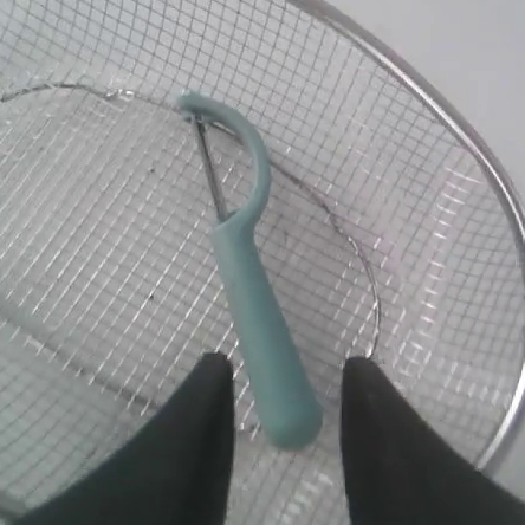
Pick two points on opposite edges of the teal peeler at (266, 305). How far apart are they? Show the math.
Real span ~ 16.2 cm
Opposite edges: (216, 101), (301, 447)
Span in pixels = sqrt((301 - 216)**2 + (447 - 101)**2) = 356 px
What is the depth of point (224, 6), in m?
0.26
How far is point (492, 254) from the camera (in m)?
0.24
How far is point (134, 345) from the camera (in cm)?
25.7
